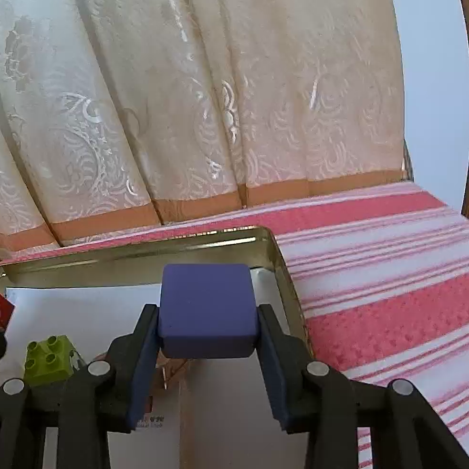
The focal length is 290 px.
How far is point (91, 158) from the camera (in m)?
0.32
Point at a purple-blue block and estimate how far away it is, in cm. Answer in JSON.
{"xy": [208, 316], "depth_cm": 11.1}
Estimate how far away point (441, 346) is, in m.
0.15
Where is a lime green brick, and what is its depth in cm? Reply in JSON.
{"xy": [52, 359], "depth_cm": 15.0}
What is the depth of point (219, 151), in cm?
33.3
